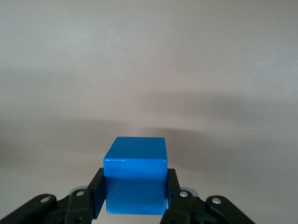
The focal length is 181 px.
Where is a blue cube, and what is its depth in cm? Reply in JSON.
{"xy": [135, 174], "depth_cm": 13.2}
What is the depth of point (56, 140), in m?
0.280
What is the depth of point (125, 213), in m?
0.139
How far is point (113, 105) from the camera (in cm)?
26.1
